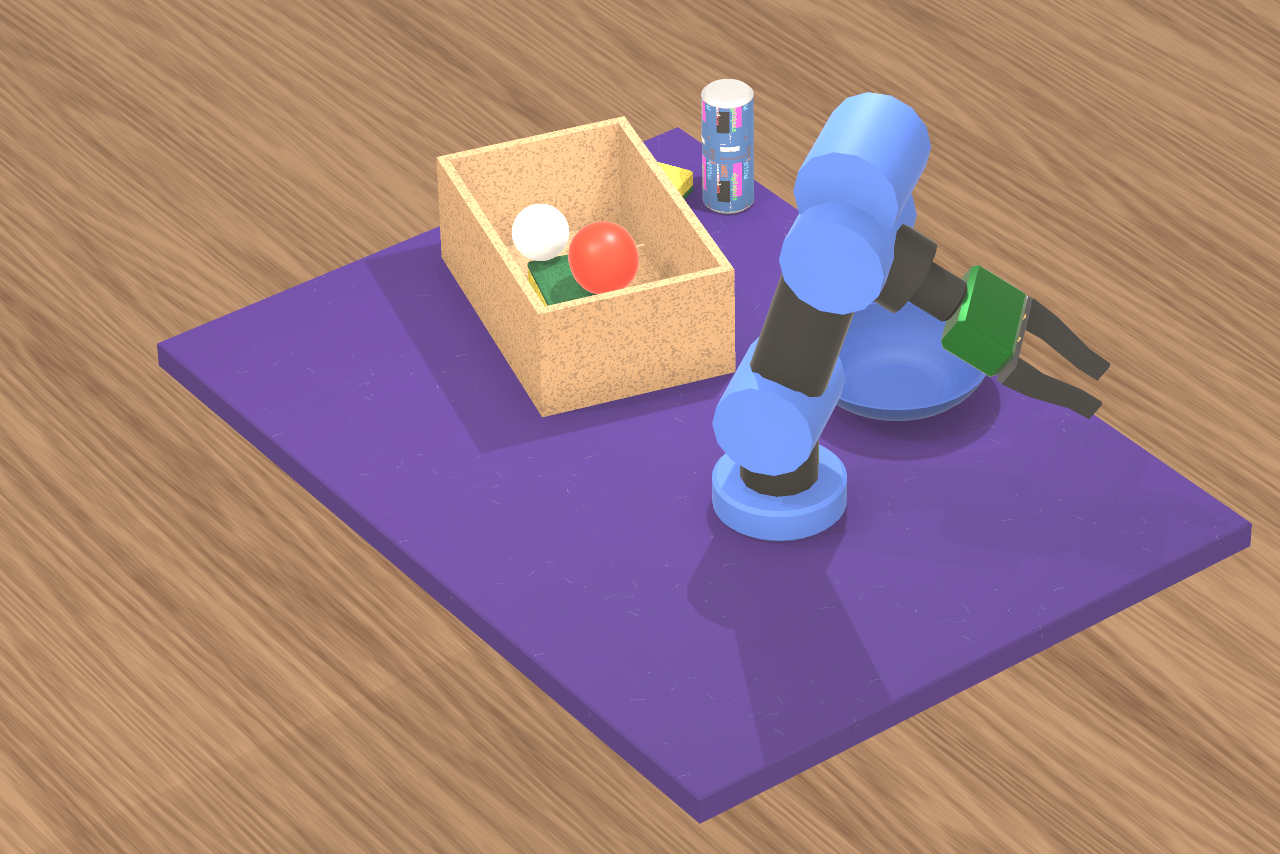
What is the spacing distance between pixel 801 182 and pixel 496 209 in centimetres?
67.3

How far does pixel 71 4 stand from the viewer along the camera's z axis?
6910 mm

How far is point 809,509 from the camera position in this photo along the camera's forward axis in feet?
14.35

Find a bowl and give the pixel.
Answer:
(901, 366)

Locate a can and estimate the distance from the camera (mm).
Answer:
[727, 146], 4788 mm

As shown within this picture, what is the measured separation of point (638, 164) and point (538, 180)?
0.11m

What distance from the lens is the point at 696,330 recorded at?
4.57 meters

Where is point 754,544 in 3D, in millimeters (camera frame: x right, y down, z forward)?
(106, 109, 4385)

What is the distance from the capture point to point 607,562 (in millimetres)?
4367

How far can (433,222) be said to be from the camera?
642.0 cm

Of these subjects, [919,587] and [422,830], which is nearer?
[919,587]

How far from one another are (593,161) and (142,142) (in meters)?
1.94

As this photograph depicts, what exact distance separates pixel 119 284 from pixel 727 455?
2.04m

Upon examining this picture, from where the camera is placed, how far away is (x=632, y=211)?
4.78 meters

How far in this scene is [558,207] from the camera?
4.79 meters

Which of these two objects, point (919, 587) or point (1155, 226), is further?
point (1155, 226)

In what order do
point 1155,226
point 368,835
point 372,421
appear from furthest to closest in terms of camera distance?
point 1155,226 → point 368,835 → point 372,421

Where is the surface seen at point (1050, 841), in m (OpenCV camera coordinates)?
(0.464, 0.469, 5.358)

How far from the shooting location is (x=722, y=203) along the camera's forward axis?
4.83 m
